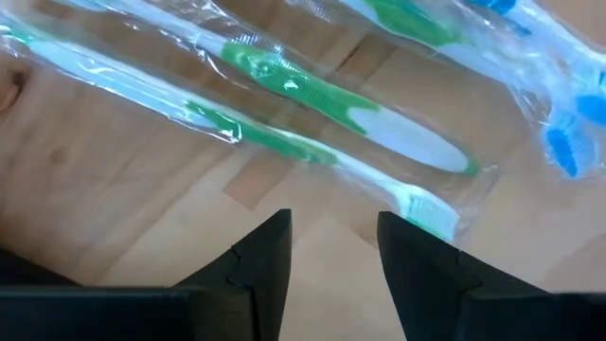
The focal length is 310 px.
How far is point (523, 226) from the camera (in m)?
0.169
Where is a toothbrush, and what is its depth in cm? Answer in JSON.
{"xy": [394, 132], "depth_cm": 13.1}
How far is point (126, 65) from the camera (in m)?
0.103
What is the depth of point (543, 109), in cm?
13.7
